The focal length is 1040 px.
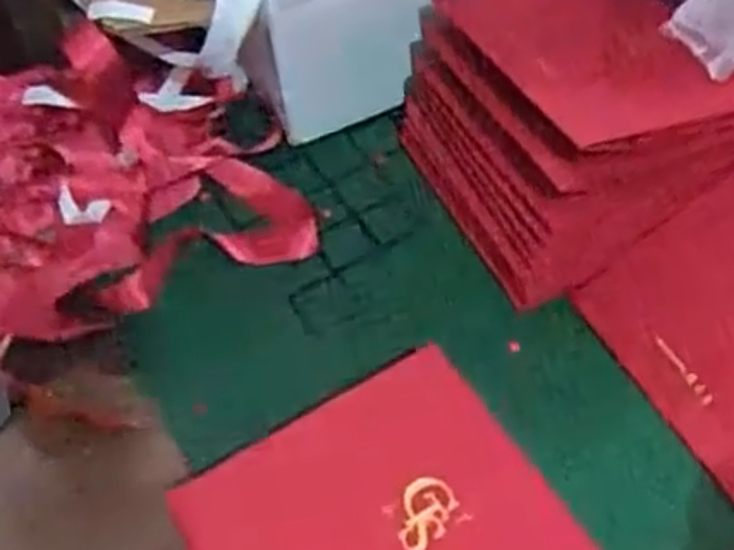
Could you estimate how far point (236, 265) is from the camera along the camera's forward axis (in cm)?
55.9

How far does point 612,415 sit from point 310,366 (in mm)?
152

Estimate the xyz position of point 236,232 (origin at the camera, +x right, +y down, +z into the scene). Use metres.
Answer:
(-0.069, -0.024, 0.570)

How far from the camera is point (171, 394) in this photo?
52.3 cm

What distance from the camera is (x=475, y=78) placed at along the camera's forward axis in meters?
0.533

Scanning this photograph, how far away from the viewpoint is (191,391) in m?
0.522

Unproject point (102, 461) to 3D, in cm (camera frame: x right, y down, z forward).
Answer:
(-12.1, 8.5, 50.3)

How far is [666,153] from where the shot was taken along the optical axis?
490 mm

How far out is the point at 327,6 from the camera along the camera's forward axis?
1.761ft

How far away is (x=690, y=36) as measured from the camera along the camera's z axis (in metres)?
0.418

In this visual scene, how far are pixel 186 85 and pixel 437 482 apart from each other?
26.8 centimetres

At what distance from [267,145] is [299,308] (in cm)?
10.7

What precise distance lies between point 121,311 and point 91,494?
0.301 feet

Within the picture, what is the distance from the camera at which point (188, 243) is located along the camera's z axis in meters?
0.557

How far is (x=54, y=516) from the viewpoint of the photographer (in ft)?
1.635

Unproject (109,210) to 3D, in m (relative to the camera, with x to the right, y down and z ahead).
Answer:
(-0.138, -0.036, 0.578)

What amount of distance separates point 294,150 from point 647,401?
24.4 centimetres
